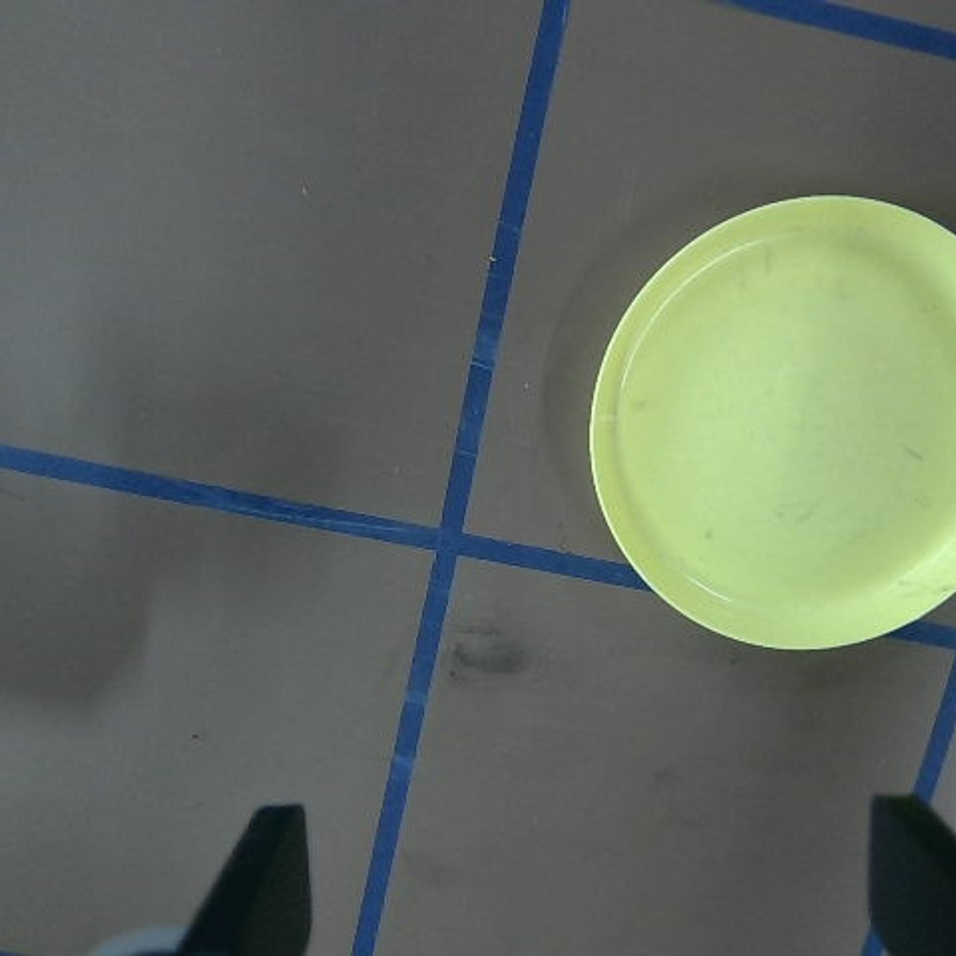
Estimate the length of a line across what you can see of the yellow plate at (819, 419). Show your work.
Actual span: about 18.6 cm
Edges: (681, 249), (951, 596)
Apparent span = sqrt((951 - 681)^2 + (596 - 249)^2) = 440 px
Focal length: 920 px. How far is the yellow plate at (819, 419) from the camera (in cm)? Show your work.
Depth = focal length * actual span / apparent span = 920 * 18.6 / 440 = 38.9 cm
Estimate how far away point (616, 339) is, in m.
0.367
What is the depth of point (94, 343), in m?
0.376
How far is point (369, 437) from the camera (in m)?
0.387
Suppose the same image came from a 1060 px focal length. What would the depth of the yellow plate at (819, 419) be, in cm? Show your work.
Depth = focal length * actual span / apparent span = 1060 * 18.6 / 440 = 44.8 cm
